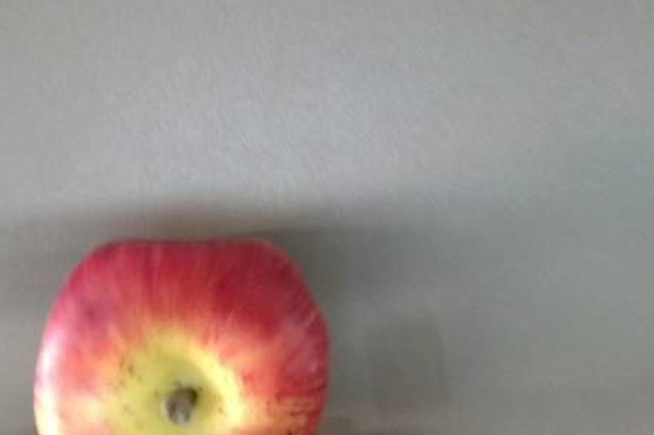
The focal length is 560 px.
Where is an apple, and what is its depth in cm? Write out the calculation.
Location: (182, 385)
Opposite edges: (35, 383), (326, 383)
Span in pixels = 326 - 35 = 291 px
Real span ≈ 6.2 cm
Distance from the camera = focal length × real span / span in pixels = 560 × 6.2 / 291 = 11.9 cm
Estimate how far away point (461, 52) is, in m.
0.162
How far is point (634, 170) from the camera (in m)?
0.167
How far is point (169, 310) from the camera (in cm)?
11.2
